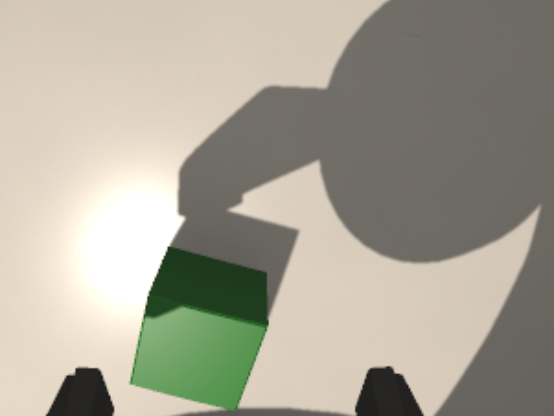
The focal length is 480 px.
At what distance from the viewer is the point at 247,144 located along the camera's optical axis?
0.15 metres

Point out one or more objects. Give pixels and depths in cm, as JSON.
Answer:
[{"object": "block", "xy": [201, 328], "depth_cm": 13.2}]

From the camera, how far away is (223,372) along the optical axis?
5.40 inches

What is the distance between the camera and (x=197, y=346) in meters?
0.13

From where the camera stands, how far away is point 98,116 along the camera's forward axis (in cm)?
14.5

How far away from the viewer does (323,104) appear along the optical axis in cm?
14.7

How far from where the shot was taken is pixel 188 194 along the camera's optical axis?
0.508 ft

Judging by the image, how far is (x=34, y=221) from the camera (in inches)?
6.13

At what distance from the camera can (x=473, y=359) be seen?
18.3cm

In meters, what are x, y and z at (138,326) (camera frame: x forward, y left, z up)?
(0.171, 0.051, -0.045)

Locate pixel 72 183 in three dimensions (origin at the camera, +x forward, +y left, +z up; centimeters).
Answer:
(15.2, 6.9, 0.8)
